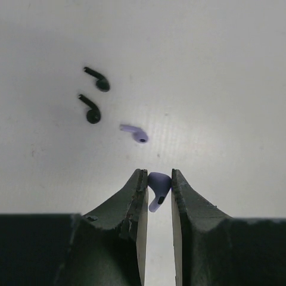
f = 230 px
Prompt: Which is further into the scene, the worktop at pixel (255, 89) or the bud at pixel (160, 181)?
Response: the worktop

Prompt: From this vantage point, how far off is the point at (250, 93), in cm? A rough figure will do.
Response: 27 cm

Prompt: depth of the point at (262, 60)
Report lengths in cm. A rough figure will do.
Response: 27 cm

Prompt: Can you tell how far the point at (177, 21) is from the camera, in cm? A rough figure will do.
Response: 25 cm

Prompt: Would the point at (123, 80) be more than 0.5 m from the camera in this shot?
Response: no

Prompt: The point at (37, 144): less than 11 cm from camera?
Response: no

